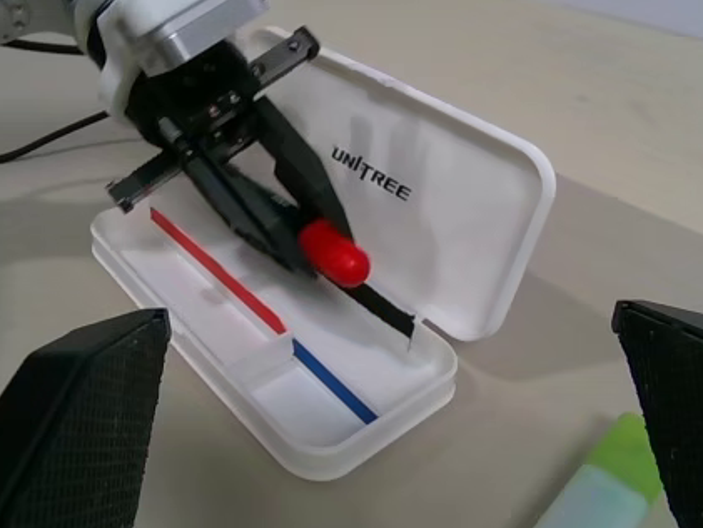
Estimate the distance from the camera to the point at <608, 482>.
About 22.8 centimeters
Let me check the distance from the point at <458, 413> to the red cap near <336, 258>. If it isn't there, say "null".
About 8.1 centimeters
